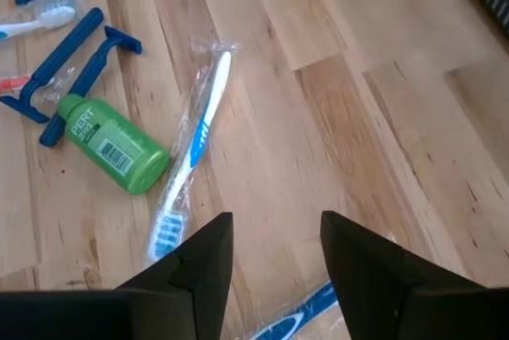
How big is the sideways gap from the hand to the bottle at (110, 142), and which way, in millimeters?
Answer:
110 mm to the left.
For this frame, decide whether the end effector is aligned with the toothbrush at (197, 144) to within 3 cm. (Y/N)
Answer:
N.
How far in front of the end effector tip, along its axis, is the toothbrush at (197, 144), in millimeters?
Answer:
111 mm.
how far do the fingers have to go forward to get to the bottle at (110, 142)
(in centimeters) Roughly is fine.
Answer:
11 cm.
